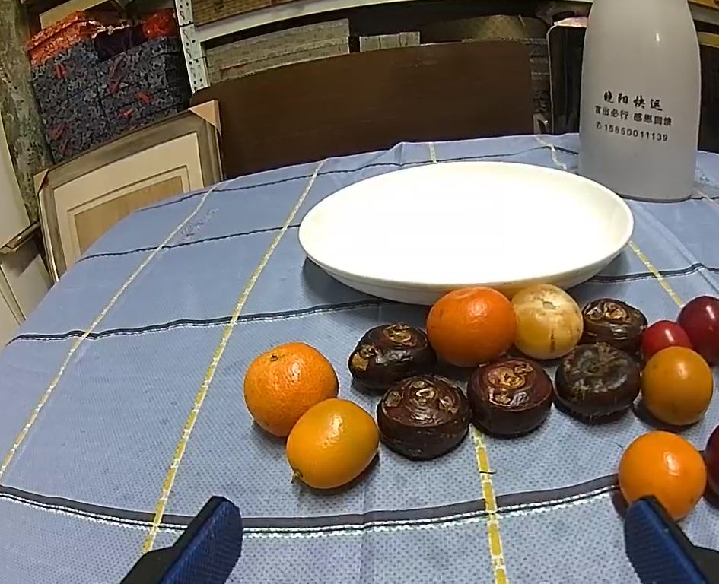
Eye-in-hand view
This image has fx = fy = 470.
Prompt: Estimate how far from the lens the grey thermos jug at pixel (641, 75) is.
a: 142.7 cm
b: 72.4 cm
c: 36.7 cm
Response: c

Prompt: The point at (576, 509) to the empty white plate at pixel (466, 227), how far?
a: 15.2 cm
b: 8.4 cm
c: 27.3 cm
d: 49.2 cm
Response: c

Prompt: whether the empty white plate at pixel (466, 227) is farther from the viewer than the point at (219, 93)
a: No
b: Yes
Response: a

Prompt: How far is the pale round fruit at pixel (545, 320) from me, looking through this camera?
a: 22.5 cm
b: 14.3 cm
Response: a

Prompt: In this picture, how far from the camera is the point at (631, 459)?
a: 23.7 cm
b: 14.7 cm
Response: b

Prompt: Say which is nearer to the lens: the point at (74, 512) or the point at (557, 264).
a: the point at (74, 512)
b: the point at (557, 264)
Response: a

